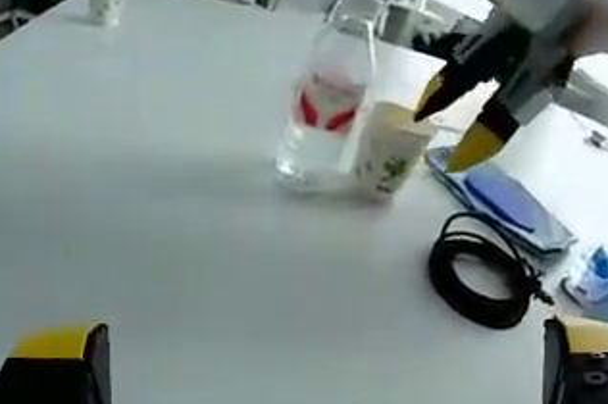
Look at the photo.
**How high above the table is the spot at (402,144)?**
7 centimetres

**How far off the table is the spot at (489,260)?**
0 centimetres

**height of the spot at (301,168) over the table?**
2 centimetres

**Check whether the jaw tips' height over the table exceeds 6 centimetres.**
yes

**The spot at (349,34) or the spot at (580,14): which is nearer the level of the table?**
the spot at (349,34)

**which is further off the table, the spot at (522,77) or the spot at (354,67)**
the spot at (522,77)

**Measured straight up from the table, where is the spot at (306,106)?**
8 centimetres

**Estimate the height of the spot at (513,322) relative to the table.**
0 centimetres

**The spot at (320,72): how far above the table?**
11 centimetres

